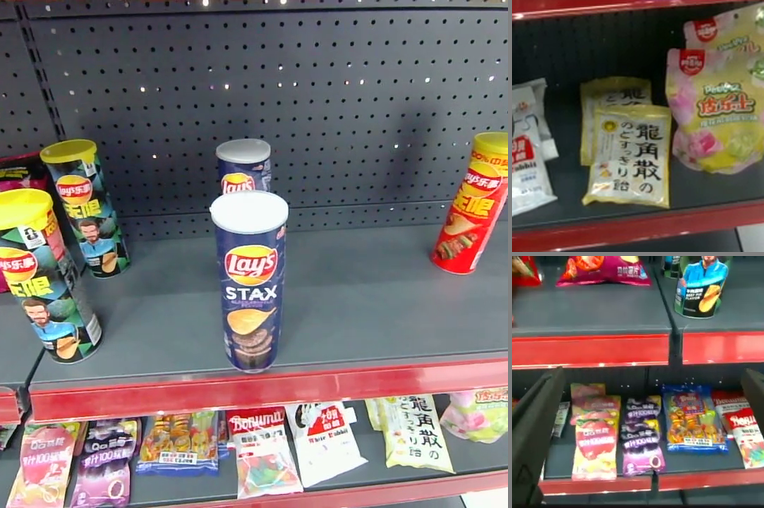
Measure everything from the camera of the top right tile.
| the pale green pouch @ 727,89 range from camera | 56.7cm |
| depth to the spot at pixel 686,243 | 99.4cm |
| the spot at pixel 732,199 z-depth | 63.5cm |
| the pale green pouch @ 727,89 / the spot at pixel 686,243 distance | 54.7cm |
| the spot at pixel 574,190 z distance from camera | 64.0cm |
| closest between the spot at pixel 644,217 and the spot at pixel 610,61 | the spot at pixel 644,217 |
